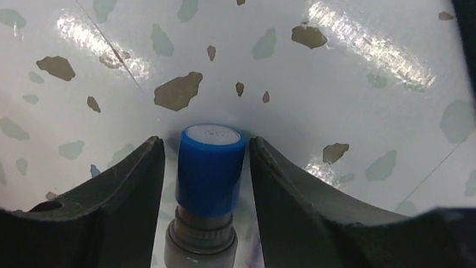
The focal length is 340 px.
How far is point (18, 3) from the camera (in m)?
0.149
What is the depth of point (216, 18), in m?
0.137
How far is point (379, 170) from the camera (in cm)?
14.6
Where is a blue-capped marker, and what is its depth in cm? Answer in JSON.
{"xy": [200, 235], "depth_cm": 13.4}
